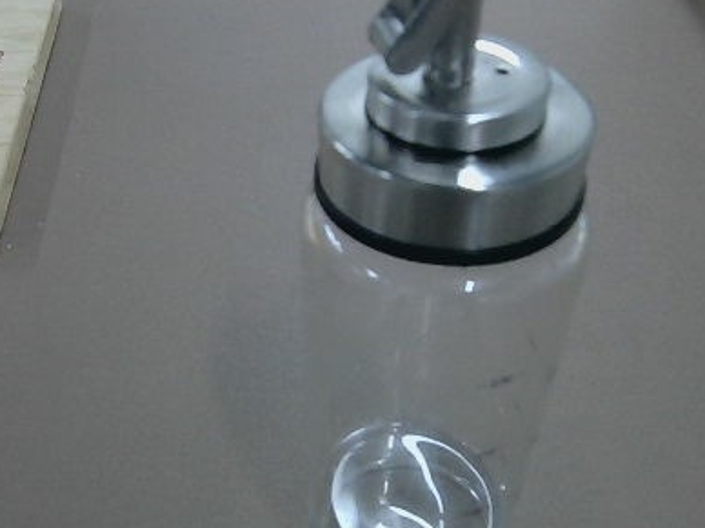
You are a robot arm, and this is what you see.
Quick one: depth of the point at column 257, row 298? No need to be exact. 353 millimeters
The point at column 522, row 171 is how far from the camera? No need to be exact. 149 millimeters
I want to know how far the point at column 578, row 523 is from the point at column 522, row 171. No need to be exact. 174 millimeters
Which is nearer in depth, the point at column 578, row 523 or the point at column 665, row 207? the point at column 578, row 523
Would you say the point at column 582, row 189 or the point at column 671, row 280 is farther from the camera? the point at column 671, row 280
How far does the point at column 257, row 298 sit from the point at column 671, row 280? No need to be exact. 176 millimeters
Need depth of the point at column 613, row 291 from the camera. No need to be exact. 364 millimeters
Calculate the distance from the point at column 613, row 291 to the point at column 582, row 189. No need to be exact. 214 millimeters
